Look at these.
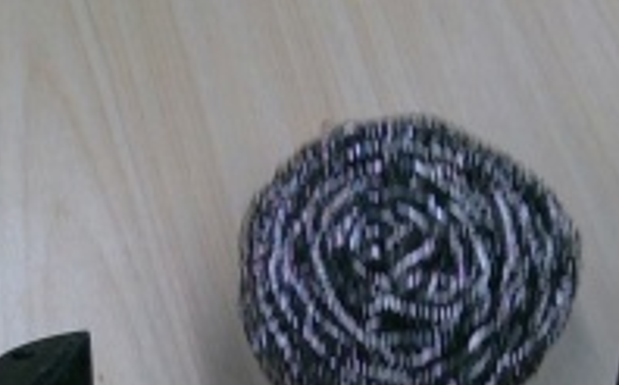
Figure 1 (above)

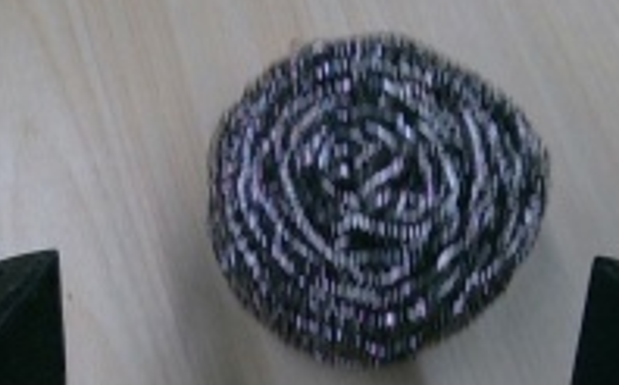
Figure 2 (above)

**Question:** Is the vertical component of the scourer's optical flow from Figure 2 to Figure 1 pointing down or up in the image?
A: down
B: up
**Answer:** A: down

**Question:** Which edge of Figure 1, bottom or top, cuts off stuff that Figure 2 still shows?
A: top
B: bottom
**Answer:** B: bottom

